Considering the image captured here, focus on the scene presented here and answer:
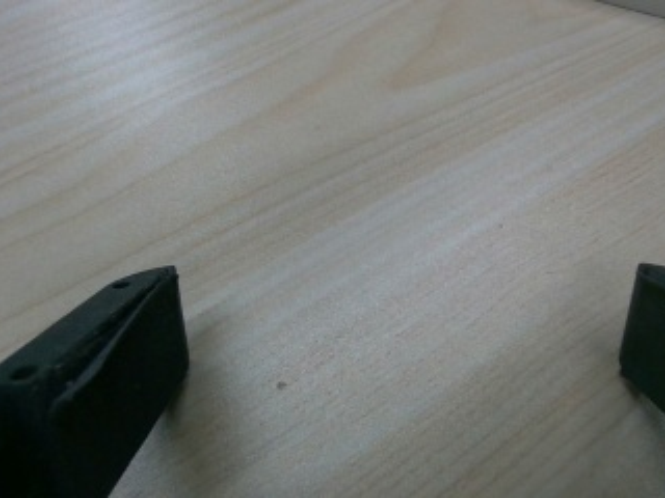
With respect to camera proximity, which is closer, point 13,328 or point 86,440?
point 86,440

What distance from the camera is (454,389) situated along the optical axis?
0.308 feet

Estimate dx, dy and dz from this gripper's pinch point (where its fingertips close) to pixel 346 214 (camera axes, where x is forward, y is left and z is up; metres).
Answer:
(0.003, 0.015, 0.016)

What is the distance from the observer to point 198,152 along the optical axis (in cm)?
12.7

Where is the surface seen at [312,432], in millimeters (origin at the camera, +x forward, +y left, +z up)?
(92, 4, -37)

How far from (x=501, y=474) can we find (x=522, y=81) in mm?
110

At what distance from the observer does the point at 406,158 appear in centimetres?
12.3

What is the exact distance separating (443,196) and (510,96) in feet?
0.140

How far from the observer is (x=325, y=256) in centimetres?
11.0

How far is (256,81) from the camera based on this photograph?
0.139 m

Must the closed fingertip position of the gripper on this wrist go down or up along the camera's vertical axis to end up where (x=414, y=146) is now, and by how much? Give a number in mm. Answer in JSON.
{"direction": "up", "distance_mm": 36}

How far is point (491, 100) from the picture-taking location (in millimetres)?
131

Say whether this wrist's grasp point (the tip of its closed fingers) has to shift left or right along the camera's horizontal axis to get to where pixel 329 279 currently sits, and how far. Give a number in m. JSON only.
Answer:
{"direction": "left", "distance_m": 0.019}

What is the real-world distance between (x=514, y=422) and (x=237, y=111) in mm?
109

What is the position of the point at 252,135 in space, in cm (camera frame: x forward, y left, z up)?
(12.9, 2.2, 3.2)

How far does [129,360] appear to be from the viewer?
7.0 centimetres

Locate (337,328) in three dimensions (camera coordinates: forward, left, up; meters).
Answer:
(0.101, -0.001, -0.018)

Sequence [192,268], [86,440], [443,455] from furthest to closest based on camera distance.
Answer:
[192,268], [443,455], [86,440]

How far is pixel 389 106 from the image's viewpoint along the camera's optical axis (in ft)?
0.432

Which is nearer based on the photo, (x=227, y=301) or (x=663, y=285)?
(x=663, y=285)

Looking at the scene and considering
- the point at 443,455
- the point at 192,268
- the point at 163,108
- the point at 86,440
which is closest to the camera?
the point at 86,440

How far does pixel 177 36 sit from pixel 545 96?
0.387 ft

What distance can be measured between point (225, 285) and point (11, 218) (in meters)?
0.059

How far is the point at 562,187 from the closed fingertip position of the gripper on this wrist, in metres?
0.049

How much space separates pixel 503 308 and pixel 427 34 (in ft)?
0.314

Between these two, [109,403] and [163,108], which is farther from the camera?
[163,108]

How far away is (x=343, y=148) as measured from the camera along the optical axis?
12.5cm
